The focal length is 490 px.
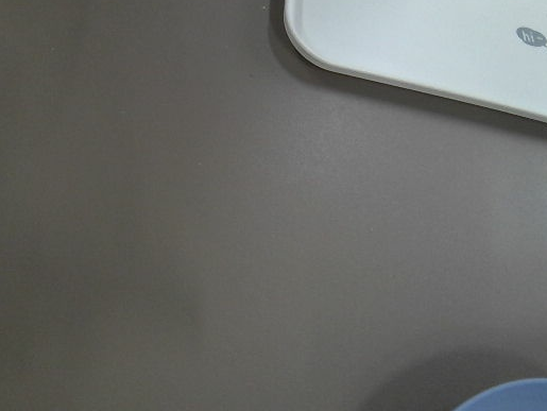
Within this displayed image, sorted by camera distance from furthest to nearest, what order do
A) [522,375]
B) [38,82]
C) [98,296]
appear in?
[522,375] > [38,82] > [98,296]

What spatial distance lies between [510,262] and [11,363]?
29.0 cm

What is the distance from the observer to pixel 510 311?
30.9cm

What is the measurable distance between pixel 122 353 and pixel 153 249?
2.08 inches

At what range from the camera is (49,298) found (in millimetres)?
230

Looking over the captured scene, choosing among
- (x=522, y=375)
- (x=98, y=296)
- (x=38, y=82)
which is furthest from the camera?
(x=522, y=375)

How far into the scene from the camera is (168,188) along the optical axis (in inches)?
10.41

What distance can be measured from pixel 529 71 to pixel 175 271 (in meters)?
0.302

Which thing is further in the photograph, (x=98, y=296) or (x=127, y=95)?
(x=127, y=95)

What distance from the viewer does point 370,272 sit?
28.7 cm

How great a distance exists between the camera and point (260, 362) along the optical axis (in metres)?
0.252

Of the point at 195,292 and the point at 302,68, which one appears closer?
the point at 195,292

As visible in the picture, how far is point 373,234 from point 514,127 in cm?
14.6

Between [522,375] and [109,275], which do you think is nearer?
[109,275]

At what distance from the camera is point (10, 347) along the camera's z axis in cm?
21.9

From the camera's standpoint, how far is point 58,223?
242mm

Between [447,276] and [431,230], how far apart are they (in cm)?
2.9

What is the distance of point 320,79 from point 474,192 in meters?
0.125

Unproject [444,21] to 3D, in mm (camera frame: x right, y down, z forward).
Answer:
(124, -133, 365)

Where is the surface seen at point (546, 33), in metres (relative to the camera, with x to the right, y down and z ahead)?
(0.214, -0.135, 0.396)

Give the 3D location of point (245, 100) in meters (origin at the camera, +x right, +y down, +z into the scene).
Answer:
(-0.017, -0.063, 0.296)

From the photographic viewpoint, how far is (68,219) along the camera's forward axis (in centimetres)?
24.4

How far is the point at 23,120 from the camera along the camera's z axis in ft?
0.824
